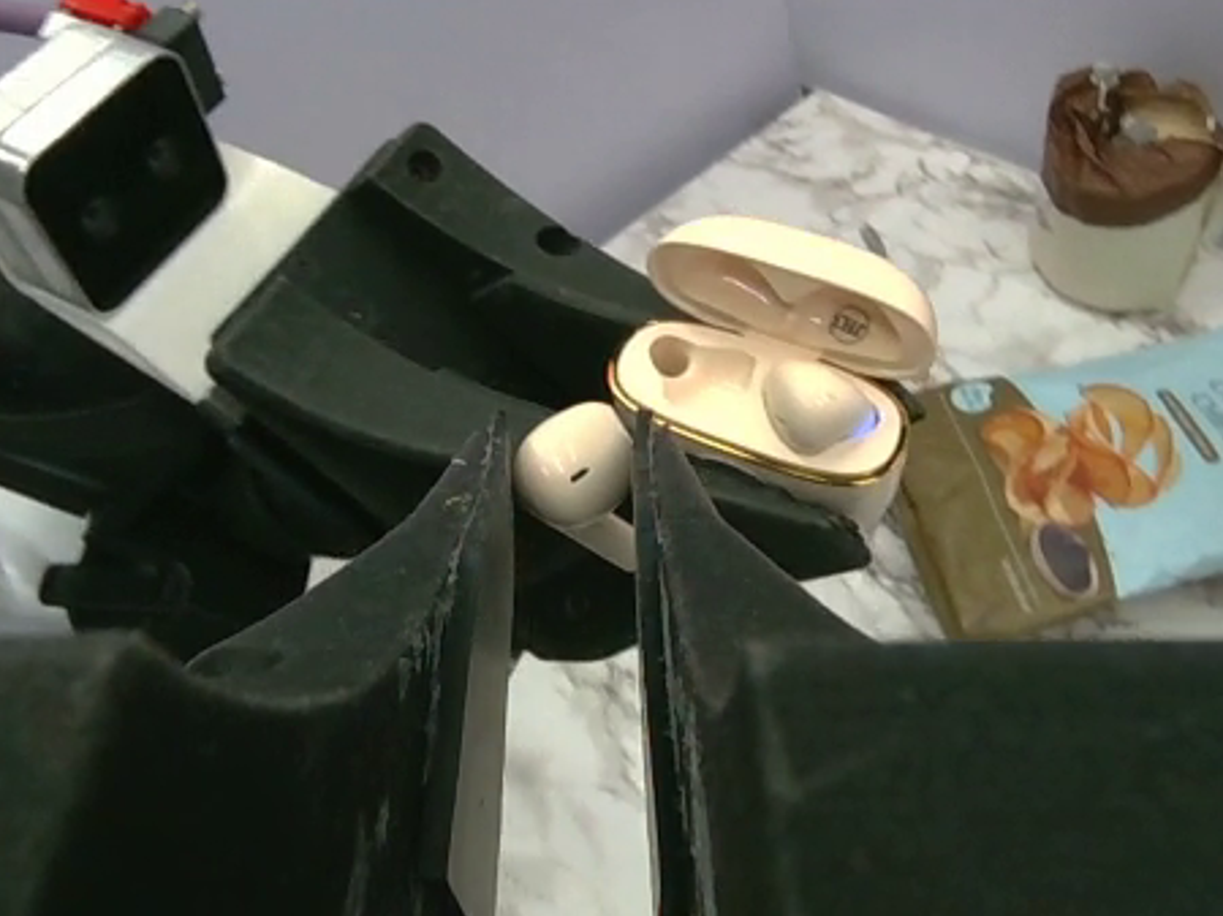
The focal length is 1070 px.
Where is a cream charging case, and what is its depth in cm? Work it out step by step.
Location: (773, 297)
Edges: (660, 321), (899, 402)
Size in pixels = sqrt((899 - 660)^2 + (402 - 321)^2) = 252 px
Real size: about 4.5 cm
Depth = focal length * real size / size in pixels = 1070 * 4.5 / 252 = 19.1 cm
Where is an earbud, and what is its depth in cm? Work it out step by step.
Location: (816, 409)
Edges: (797, 362), (837, 442)
Size in pixels = sqrt((837 - 797)^2 + (442 - 362)^2) = 89 px
Real size: about 1.5 cm
Depth = focal length * real size / size in pixels = 1070 * 1.5 / 89 = 18.0 cm
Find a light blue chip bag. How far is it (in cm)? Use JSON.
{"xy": [1069, 490], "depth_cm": 61.5}
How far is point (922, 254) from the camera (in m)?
0.835
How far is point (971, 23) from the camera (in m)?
0.836
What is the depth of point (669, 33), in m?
0.924
